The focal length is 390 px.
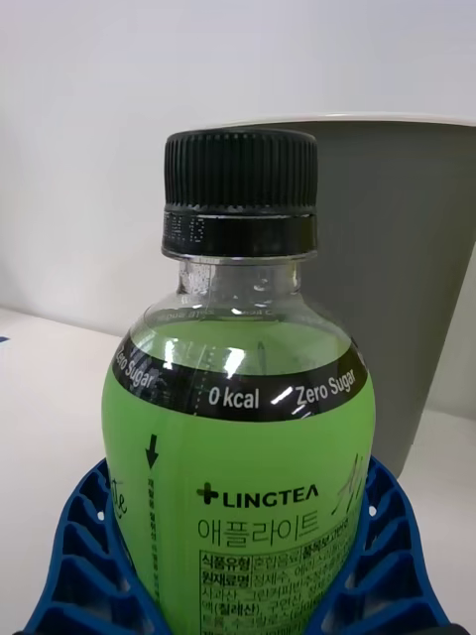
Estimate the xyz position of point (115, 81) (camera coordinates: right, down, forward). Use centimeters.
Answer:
(-13.2, -25.8, 41.9)

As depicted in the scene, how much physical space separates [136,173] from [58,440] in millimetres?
298

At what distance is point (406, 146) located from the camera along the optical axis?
0.573ft

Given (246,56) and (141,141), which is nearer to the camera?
(246,56)

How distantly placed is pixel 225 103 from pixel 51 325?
0.396 meters

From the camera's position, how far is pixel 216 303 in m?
0.091

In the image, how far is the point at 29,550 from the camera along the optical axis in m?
0.221

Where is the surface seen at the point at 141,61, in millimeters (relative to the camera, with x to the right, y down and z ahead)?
(-99, -267, 399)

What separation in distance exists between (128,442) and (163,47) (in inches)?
16.71

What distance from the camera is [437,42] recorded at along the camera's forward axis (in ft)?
0.970

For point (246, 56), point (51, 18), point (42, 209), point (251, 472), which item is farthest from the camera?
point (42, 209)

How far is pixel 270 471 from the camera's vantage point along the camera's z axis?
79mm

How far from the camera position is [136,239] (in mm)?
478

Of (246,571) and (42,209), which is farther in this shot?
(42,209)

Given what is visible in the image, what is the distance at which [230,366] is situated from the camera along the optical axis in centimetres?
8.2

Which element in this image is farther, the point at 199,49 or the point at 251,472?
the point at 199,49

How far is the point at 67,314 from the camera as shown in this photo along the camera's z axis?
0.578 m

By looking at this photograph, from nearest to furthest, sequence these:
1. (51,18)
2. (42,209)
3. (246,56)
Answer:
(246,56), (51,18), (42,209)

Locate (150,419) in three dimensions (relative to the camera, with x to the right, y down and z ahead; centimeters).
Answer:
(-1.9, 2.2, 8.4)

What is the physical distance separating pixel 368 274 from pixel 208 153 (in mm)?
137

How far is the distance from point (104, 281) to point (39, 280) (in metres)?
0.133

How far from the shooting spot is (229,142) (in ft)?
0.269

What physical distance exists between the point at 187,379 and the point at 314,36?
36.1cm
